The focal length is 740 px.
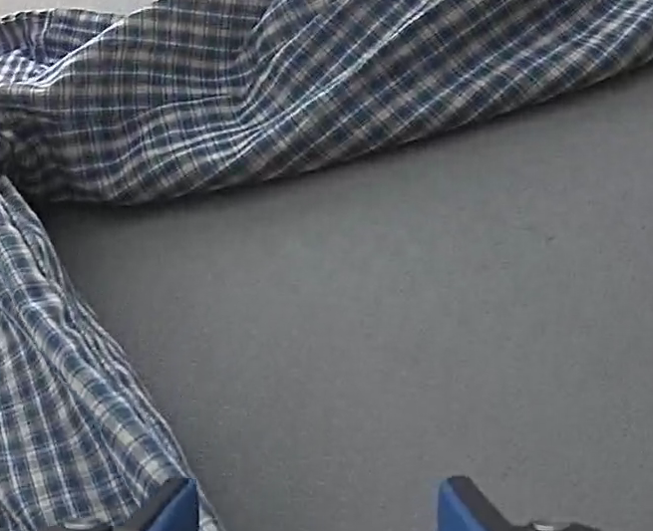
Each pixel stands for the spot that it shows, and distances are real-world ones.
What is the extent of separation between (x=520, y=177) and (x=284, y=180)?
0.102 m

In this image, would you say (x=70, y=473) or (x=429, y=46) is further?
(x=429, y=46)

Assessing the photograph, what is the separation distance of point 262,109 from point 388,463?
0.172 meters

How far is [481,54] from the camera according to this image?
1.024 feet

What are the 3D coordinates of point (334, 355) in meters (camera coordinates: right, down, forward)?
(0.003, 0.032, 0.265)

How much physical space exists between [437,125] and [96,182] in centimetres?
15.5

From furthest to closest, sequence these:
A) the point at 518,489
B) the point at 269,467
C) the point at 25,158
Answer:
the point at 25,158
the point at 269,467
the point at 518,489

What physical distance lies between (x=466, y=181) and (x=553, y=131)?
0.148ft

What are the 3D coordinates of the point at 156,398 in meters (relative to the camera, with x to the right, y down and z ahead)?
(-0.065, 0.050, 0.275)

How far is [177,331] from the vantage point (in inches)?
11.46

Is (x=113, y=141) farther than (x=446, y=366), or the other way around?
(x=113, y=141)

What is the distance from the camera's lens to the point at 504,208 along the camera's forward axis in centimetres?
28.2

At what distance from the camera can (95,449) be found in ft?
0.854

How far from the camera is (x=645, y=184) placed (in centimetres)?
27.1

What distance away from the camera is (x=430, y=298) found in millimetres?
268

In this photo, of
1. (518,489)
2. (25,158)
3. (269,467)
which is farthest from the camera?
(25,158)

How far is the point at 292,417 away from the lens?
0.255m

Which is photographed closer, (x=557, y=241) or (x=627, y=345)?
(x=627, y=345)

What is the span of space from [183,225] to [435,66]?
13.0cm

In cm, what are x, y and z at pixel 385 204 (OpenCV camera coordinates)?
(2.4, -2.5, 30.0)

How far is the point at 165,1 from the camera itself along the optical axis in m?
0.338

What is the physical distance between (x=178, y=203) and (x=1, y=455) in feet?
0.449

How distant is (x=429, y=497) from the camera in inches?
8.86
